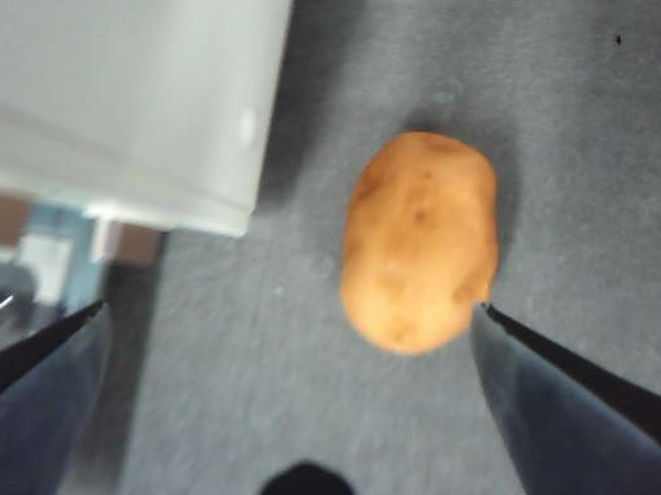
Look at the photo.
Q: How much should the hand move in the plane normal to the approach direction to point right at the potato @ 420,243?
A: 4.8 centimetres to the right and 2.3 centimetres down
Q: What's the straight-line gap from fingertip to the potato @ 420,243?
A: 10.5 centimetres
